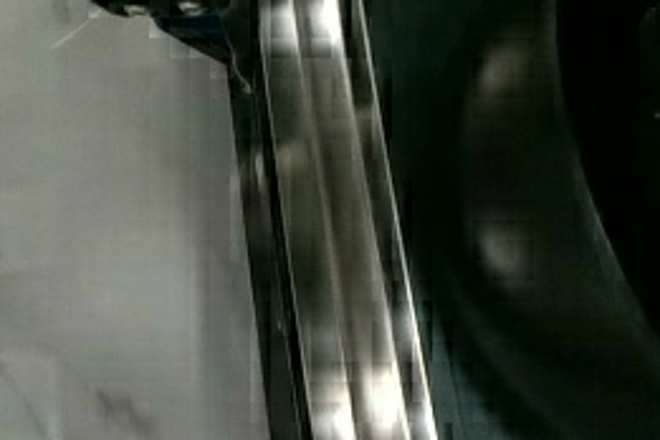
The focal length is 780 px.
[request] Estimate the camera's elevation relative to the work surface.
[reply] The camera is at 18.5 centimetres.
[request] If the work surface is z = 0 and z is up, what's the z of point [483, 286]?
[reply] Its height is 4.8 centimetres.
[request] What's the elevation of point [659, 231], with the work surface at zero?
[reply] It's 4.3 centimetres up.
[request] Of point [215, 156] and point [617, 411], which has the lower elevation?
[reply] It's point [215, 156].
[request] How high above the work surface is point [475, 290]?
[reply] It's 4.5 centimetres up.
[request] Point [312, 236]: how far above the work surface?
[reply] Its height is 3.2 centimetres.
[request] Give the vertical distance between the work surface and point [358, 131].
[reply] It's 4.2 centimetres up.
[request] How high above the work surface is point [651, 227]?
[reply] Its height is 4.2 centimetres.
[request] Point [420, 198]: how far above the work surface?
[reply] It's 3.4 centimetres up.
